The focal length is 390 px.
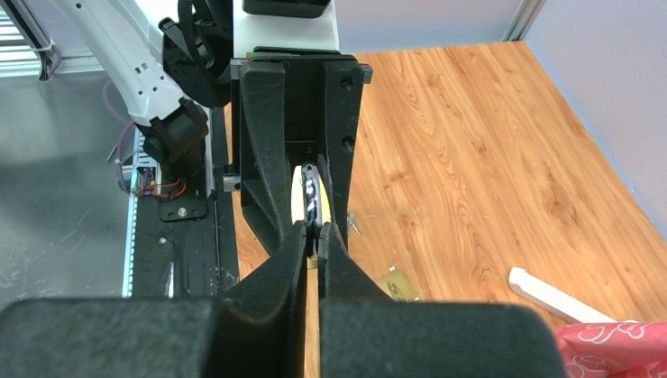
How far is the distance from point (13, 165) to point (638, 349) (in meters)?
0.839

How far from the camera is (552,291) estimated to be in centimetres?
56.7

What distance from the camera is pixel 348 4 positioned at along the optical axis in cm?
77.9

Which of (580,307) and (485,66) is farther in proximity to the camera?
(485,66)

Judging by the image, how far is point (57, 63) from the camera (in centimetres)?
73.2

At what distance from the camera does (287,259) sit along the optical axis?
10.3 cm

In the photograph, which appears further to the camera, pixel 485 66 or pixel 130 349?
pixel 485 66

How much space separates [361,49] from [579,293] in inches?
25.26

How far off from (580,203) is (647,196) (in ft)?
0.392

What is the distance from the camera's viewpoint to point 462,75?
0.825 m

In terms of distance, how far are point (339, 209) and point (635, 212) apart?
70.8 cm

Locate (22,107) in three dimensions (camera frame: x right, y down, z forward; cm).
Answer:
(-55.2, -14.5, 68.1)

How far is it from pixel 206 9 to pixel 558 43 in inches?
32.22

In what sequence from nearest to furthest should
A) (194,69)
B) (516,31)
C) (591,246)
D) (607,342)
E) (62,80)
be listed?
(194,69) → (607,342) → (591,246) → (62,80) → (516,31)

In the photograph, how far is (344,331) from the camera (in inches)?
1.28

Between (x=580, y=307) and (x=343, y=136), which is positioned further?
(x=580, y=307)

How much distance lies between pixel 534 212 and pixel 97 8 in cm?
69.1

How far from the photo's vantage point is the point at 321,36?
8.27 inches

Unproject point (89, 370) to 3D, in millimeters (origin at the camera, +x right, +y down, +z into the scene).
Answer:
(-19, 14, 31)

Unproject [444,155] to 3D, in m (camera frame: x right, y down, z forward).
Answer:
(0.204, -0.061, 0.708)

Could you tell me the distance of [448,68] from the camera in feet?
2.733

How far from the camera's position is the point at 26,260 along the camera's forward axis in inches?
21.37

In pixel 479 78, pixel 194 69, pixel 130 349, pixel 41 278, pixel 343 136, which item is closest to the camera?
pixel 130 349
